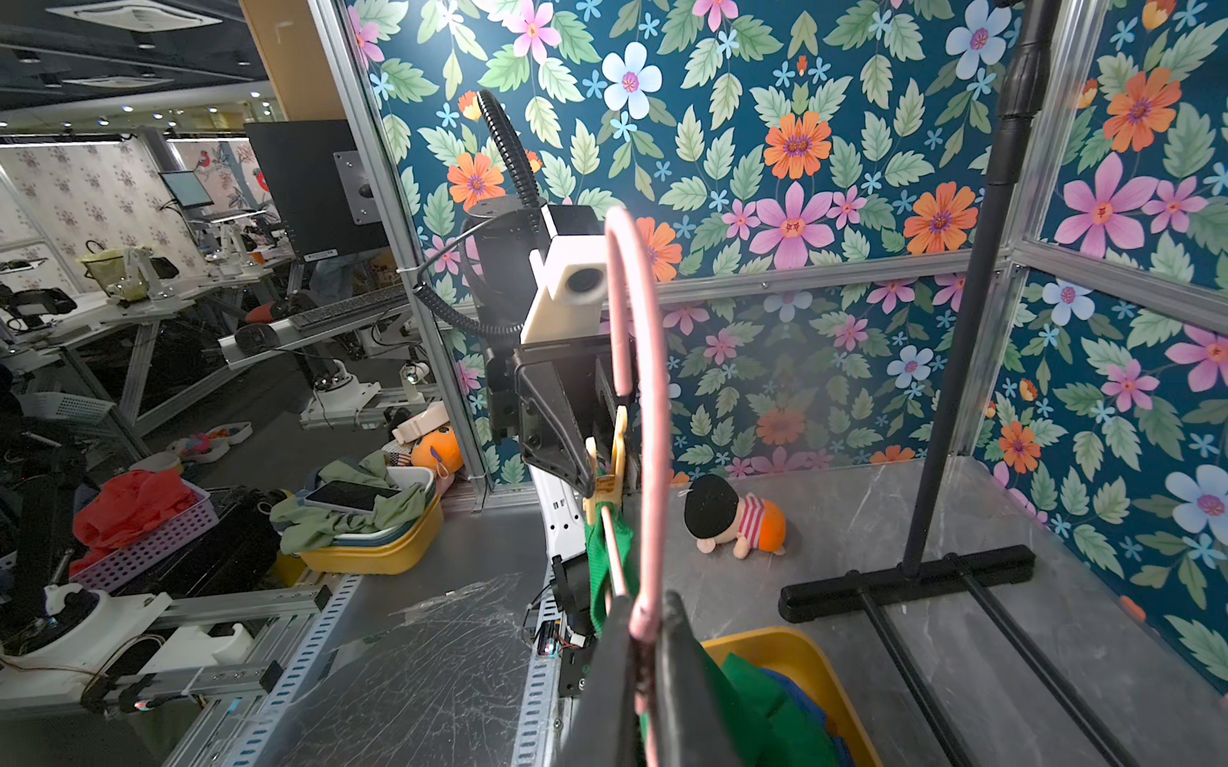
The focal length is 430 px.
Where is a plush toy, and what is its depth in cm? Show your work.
Location: (726, 518)
Edge pixels: (685, 509), (785, 526)
Size in pixels = √((785 - 685)² + (526 - 509)²) = 101 px
Real size ≈ 16.9 cm
Distance = focal length × real size / size in pixels = 430 × 16.9 / 101 = 72.0 cm
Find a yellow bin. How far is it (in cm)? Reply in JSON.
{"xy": [377, 560], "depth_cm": 75.7}
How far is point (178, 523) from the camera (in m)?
1.130
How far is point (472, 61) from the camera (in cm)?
62.4
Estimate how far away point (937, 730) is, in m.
0.509
